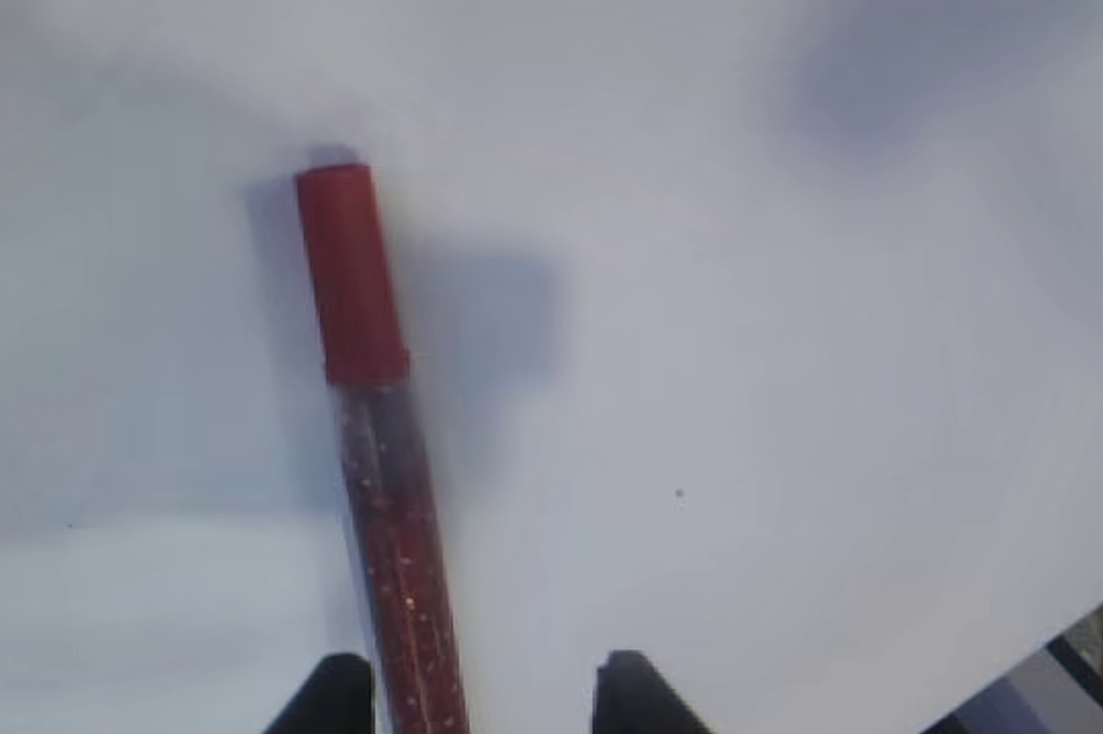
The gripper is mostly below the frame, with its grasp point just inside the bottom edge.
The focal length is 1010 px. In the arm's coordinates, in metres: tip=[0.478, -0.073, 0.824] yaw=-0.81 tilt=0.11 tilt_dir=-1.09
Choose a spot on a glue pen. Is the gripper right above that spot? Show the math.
Glue pen: at (390, 525)
Spot straight below the gripper: (448, 520)
Offset right in the picture ≈ -0.010 m
Offset up in the picture ≈ 0.001 m
Picture right, in the arm's axes = (cos(yaw), sin(yaw)) = (cos(-0.81), sin(-0.81)) = (0.689, -0.724)
Picture up, in the arm's axes = (-sin(yaw), cos(yaw)) = (0.724, 0.689)
Move = offset right × picture right + offset up × picture up = -0.010 × (0.689, -0.724) + 0.001 × (0.724, 0.689) = (-0.006, 0.008) m
New position = tip + move = (0.478, -0.073) + (-0.006, 0.008) = (0.472, -0.065) m
Length of the move = √((-0.006)² + 0.008²) = 0.010 m
Lined up (within 0.02 m)? 0.010 < 0.02, so yes
